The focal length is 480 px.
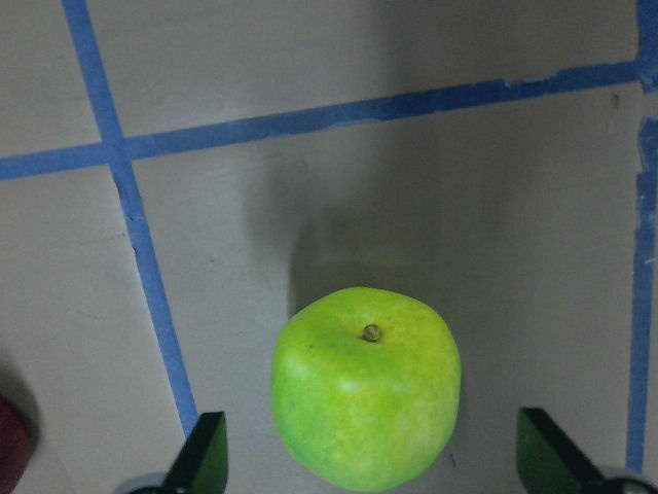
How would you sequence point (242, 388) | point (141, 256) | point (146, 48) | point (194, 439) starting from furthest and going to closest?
1. point (242, 388)
2. point (141, 256)
3. point (146, 48)
4. point (194, 439)

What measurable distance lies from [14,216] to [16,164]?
0.97 inches

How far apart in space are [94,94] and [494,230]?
18.9cm

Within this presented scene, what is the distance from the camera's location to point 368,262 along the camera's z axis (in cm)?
22.9

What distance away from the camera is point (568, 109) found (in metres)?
0.209

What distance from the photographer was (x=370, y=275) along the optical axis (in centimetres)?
23.1

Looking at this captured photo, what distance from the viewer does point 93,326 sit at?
237 mm

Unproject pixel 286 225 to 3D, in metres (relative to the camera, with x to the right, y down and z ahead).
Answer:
(-0.021, -0.011, 0.223)

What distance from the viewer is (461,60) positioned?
20.2 cm

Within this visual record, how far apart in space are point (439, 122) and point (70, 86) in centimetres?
16.0

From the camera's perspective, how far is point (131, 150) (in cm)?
21.2

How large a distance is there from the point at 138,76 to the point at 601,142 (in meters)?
0.205

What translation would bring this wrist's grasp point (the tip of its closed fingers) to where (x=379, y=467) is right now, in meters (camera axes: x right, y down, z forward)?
(0.005, 0.021, 0.011)

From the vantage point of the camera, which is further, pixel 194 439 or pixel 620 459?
pixel 620 459

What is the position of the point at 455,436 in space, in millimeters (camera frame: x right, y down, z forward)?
(67, 102, 259)

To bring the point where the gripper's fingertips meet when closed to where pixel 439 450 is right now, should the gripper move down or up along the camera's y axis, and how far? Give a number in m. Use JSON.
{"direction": "down", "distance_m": 0.019}

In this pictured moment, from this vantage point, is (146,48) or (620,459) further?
(620,459)

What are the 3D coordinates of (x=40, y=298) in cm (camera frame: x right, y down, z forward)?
(-14.2, 2.4, 23.2)

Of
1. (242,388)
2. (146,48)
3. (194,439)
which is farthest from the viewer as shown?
(242,388)

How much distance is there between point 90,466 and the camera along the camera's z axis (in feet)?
0.862

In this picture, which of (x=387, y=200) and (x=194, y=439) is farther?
(x=387, y=200)

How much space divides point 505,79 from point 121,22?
163 mm

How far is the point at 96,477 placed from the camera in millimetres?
265

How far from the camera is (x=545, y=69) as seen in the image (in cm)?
20.4

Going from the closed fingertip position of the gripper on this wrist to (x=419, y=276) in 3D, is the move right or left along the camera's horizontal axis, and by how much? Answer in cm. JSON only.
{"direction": "right", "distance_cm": 3.0}

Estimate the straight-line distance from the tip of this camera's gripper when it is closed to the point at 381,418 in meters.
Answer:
0.009

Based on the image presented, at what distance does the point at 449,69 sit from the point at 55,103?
17.0 centimetres
